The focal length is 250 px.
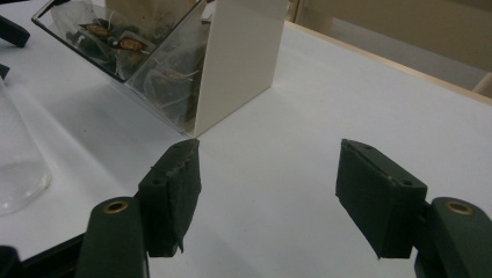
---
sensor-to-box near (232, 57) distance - 21 centimeters.
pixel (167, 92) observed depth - 19 centimeters.
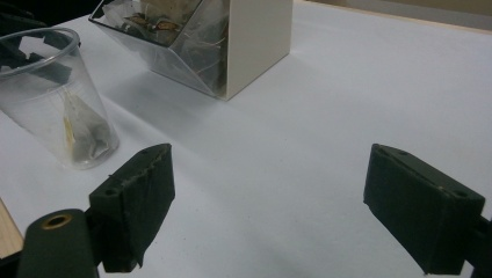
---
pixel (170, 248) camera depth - 16 centimeters.
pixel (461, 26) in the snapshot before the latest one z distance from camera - 116 centimeters.
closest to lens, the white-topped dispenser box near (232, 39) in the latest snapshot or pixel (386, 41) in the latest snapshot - The white-topped dispenser box near (232, 39) in the latest snapshot.
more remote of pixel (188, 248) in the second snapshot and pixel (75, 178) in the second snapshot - Pixel (75, 178) in the second snapshot.
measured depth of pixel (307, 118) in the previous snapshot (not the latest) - 26 centimeters.
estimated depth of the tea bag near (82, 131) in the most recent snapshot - 19 centimeters.
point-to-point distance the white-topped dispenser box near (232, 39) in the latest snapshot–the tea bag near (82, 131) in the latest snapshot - 15 centimeters.
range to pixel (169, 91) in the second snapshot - 28 centimeters.
